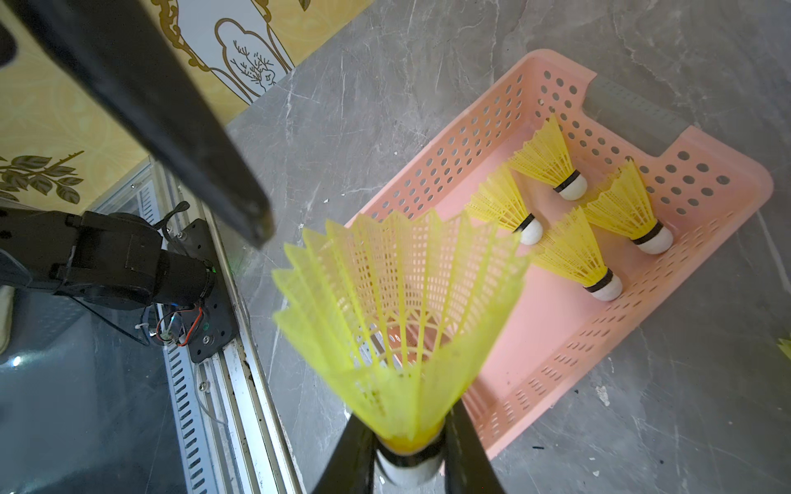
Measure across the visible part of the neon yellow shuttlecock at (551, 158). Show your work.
Actual size: about 7.6 cm
Edge pixels: (530, 139), (585, 190)
Size in pixels = sqrt((585 - 530)^2 + (190 - 139)^2) = 75 px
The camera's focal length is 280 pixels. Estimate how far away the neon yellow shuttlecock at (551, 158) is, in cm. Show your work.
Depth = focal length * actual size / size in pixels = 280 * 7.6 / 75 = 28.4 cm
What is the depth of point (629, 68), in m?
0.33
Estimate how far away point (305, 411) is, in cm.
31.8
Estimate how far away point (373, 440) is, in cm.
7.6
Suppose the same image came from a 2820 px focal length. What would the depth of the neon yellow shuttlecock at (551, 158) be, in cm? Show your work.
Depth = focal length * actual size / size in pixels = 2820 * 7.6 / 75 = 285.8 cm
